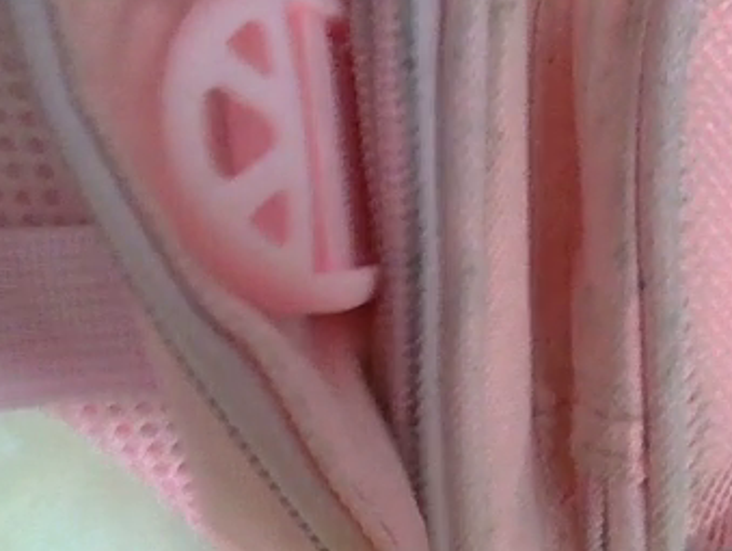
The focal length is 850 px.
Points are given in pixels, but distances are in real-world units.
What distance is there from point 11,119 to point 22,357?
0.030 meters

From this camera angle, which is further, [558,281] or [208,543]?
[208,543]

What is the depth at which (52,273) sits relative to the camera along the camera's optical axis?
0.113 metres

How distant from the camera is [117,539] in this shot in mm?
140

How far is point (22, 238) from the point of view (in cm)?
11.2

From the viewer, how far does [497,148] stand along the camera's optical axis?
9.3cm

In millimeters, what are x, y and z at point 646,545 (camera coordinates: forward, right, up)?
(109, 37, -36)

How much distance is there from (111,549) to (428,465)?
71 mm

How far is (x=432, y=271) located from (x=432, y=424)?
17 millimetres

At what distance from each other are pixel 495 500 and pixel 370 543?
1.9 cm

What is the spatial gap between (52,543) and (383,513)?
72 millimetres

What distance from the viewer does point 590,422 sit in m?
0.109

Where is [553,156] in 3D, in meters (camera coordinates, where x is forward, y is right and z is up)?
(0.109, 0.024, 0.015)

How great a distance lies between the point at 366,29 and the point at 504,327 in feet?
0.116

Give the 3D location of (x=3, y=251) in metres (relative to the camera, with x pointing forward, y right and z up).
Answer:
(0.112, -0.046, 0.003)

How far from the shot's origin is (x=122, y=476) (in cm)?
13.9

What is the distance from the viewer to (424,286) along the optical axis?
93mm

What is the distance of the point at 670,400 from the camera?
107 mm

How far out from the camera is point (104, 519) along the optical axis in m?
0.138
